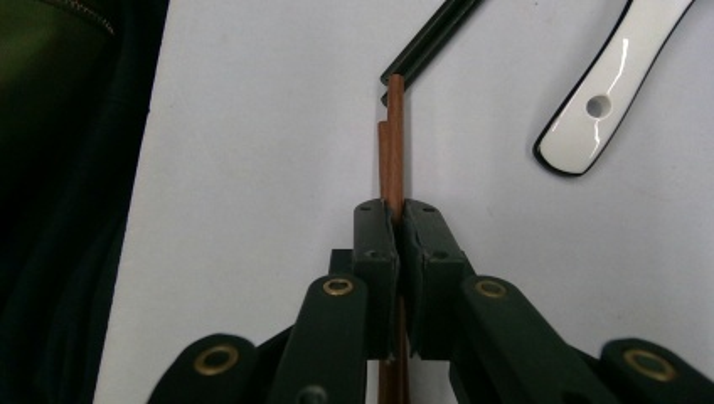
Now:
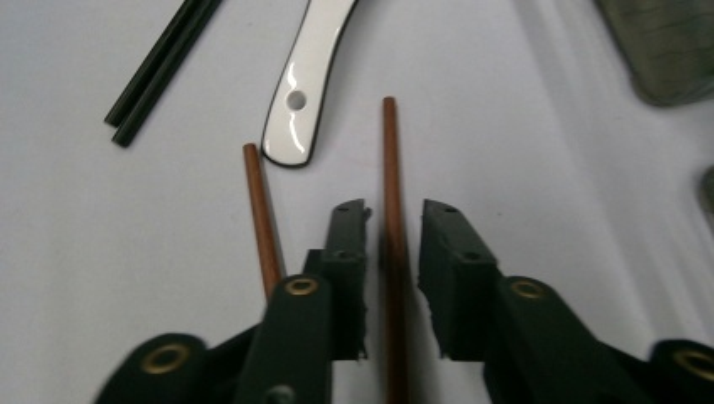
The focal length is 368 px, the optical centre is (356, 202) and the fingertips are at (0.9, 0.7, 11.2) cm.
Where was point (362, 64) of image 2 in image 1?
[657, 79]
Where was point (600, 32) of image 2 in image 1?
out of view
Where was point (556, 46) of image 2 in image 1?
out of view
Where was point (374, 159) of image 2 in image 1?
[650, 188]
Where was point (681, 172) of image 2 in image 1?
out of view
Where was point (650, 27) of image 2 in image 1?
out of view
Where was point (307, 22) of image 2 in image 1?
[626, 22]
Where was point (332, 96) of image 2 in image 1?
[631, 110]
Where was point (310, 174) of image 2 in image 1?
[579, 187]
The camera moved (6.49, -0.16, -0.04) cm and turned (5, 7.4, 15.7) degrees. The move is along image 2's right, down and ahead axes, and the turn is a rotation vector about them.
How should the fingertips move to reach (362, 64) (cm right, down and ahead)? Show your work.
Match in image 1: (657, 79)
Lens distortion: small
Corrected for the turn = (657, 79) rotated by (-5, -7.4, -15.7) degrees = (544, 60)
Parallax in x = 544 - 362 = 182 px
Pixels from centre = 544 - 356 = 188 px
Depth = (focal length * move right - pixels from centre * move ahead) / parallax = (368 * 6.49 - 188 * (-0.04)) / 182 = (2388.32 - (-7.52)) / 182 = 2395.84 / 182 = 13.2 cm
Right of the camera = (x - centre x) * depth / focal length = (362 - 356) * 13.2 / 368 = 0.2 cm
Down from the camera = (y - centre y) * depth / focal length = (64 - 202) * 13.2 / 368 = -5.0 cm
Offset = (right, down, depth) - fingertips = (0.2, -5.0, 13.2) - (0.9, 0.7, 11.2) = (-0.7, -5.7, 2.0) cm
If I closed now, would that point be between the fingertips? no
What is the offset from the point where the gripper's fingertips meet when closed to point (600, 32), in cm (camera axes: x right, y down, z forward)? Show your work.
Match in image 1: out of view, so can't triangulate
Depth by eye ≈ 13.4 cm
Right of the camera ≈ 9.0 cm
Down from the camera ≈ -6.3 cm
Offset = (right, down, depth) - fingertips = (9.0, -6.3, 13.4) - (0.9, 0.7, 11.2) = (8.1, -7.0, 2.2) cm
If I closed now, would that point be between the fingertips? no
